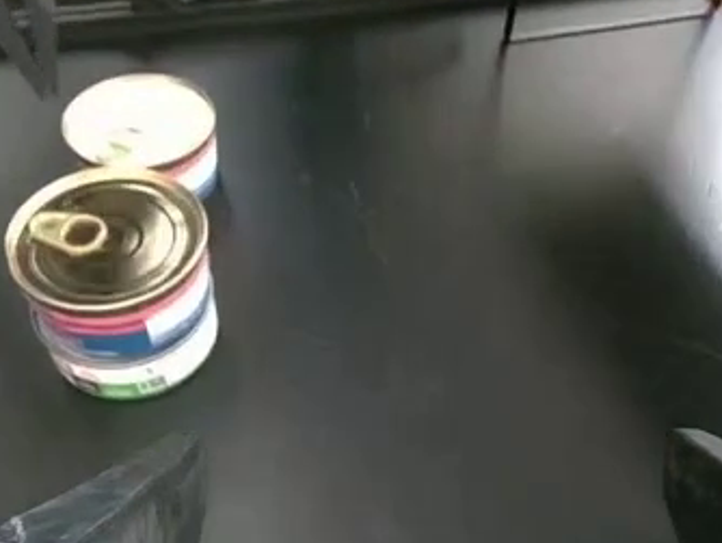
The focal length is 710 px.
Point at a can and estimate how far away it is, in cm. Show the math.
Position in the image: (141, 117)
Edges: (71, 101), (214, 144)
Size in pixels = √((214 − 71)² + (144 − 101)²) = 149 px
Actual size ≈ 9.1 cm
Distance = focal length × actual size ÷ size in pixels = 710 × 9.1 ÷ 149 = 43.4 cm
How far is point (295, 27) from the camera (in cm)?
56.5
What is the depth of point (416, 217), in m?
0.441
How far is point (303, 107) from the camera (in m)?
0.502
